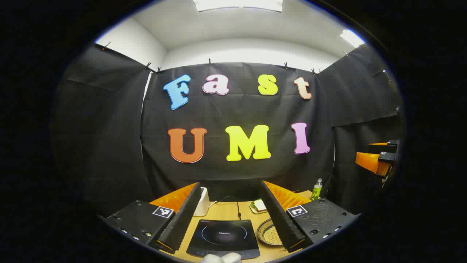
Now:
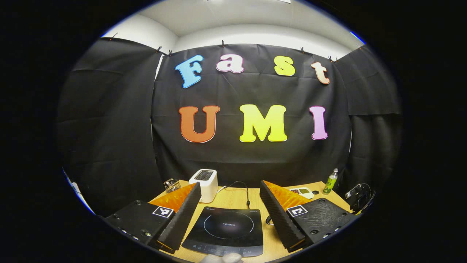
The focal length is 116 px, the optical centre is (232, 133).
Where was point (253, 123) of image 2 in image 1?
[238, 143]
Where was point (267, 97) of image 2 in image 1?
[251, 117]
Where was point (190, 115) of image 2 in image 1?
[179, 136]
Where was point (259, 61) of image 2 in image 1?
[244, 81]
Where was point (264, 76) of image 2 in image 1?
[248, 97]
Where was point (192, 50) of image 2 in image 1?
[179, 68]
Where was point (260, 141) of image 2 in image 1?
[246, 159]
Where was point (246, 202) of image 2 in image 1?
[237, 214]
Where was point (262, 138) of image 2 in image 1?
[247, 157]
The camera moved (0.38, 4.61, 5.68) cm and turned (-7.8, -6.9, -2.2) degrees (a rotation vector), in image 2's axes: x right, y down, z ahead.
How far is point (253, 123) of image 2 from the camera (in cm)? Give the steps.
Same point in image 1: (238, 143)
Lens distortion: small
Corrected for the turn = (238, 143) rotated by (7.8, 6.9, 2.2) degrees = (252, 128)
Disparity in y = 128 - 123 = 5 px, too small to triangulate
Estimated depth ≈ 77.2 cm
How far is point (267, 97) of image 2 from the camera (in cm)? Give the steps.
Same point in image 1: (251, 117)
Lens distortion: too large to triangulate
Estimated depth ≈ 75.5 cm
